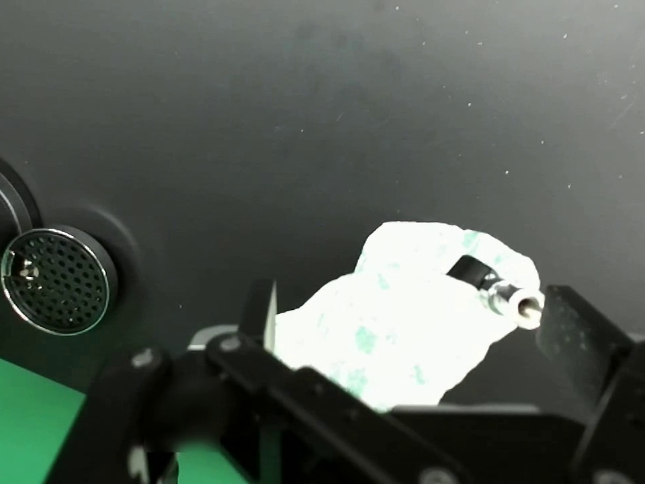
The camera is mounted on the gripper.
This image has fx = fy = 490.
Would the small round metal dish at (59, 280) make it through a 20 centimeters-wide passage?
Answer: yes
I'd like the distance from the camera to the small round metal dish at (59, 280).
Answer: 15.5 inches
